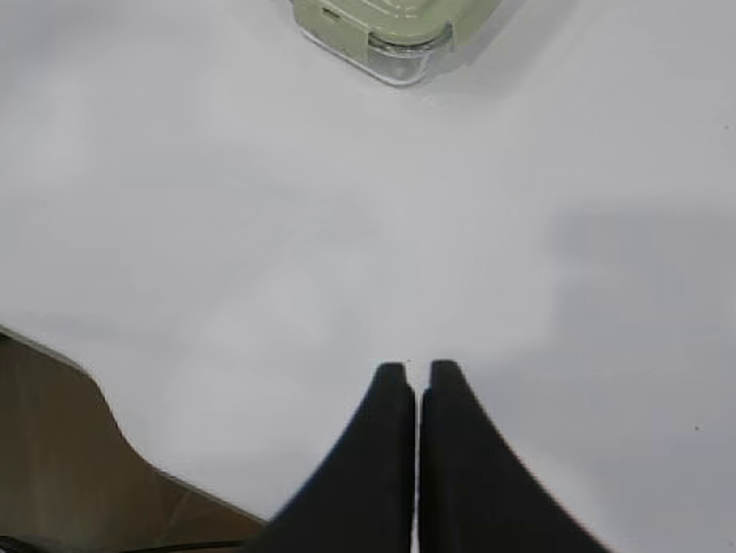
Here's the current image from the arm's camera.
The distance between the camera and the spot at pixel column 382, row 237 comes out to 37.5 centimetres.
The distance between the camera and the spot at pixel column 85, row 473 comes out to 108.0 centimetres.
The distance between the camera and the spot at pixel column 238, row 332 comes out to 35.2 centimetres.
